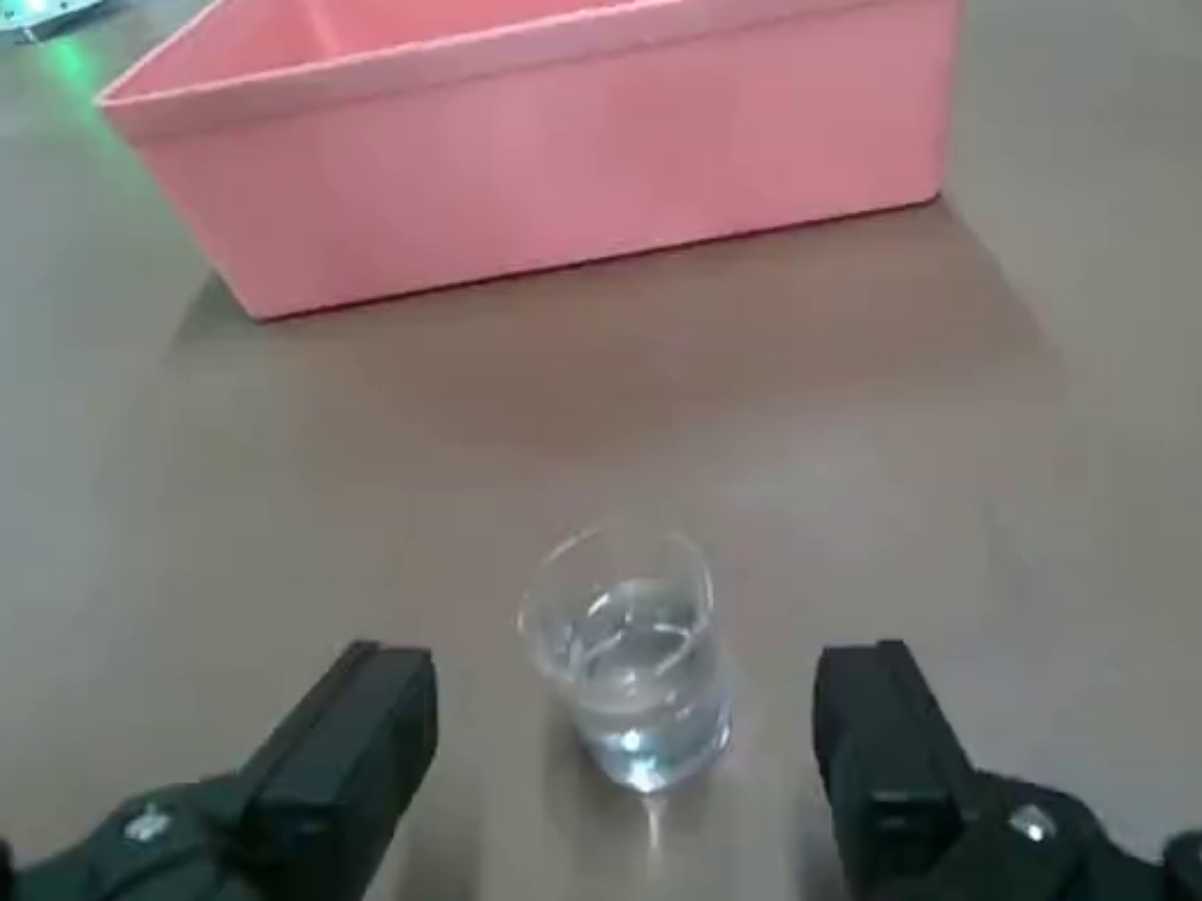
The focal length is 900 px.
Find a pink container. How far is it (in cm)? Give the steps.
Location: (568, 167)
Opposite edges: (137, 154), (960, 7)
Apparent size = √((960 - 137)² + (154 - 7)²) = 836 px
True size ≈ 30.2 cm
Distance = focal length × true size / apparent size = 900 × 30.2 / 836 = 32.5 cm
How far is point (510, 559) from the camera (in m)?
0.256
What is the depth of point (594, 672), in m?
0.216
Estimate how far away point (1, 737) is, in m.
0.235
